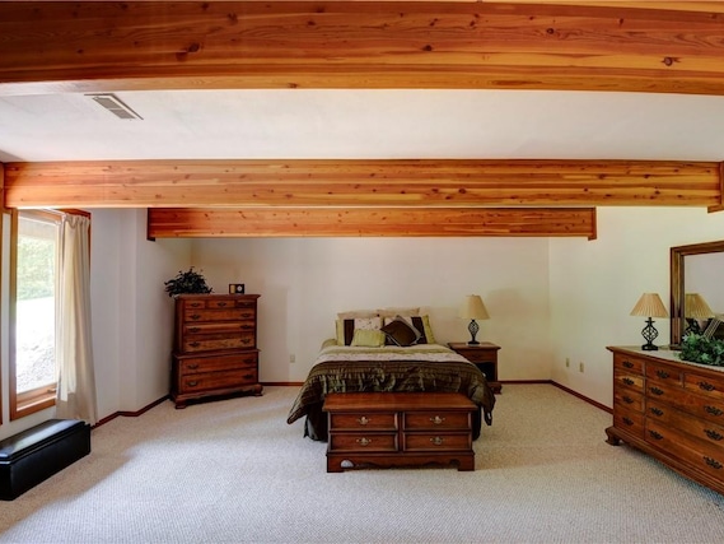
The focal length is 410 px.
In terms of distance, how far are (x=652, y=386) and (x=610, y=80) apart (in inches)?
104

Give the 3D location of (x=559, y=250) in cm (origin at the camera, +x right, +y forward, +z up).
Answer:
(280, 570, 31)

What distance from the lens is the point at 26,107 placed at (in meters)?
2.16

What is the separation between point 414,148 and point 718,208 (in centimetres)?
248

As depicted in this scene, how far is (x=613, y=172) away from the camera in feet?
10.2

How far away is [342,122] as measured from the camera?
93.1 inches

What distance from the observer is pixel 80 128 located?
8.04ft

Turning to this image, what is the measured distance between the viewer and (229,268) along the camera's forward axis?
5.97m

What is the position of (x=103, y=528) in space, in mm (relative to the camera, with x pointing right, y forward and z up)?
(-1509, 2404, -1497)

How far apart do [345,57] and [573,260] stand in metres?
4.91

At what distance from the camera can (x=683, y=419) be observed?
9.05 feet

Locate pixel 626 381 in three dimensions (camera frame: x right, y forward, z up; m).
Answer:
(2.21, 3.34, -0.91)

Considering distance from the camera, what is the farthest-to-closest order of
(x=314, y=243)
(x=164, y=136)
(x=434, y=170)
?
(x=314, y=243)
(x=434, y=170)
(x=164, y=136)

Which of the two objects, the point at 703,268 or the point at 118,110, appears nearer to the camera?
the point at 118,110

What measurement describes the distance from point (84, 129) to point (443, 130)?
2169 millimetres

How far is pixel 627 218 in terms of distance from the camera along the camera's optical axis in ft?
14.0

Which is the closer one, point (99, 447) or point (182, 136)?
point (182, 136)

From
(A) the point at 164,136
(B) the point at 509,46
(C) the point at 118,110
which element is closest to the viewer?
(B) the point at 509,46

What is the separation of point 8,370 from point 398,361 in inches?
126

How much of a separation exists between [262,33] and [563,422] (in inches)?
171

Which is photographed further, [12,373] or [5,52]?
[12,373]

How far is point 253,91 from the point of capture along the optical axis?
197 cm

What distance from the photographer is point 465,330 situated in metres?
5.91
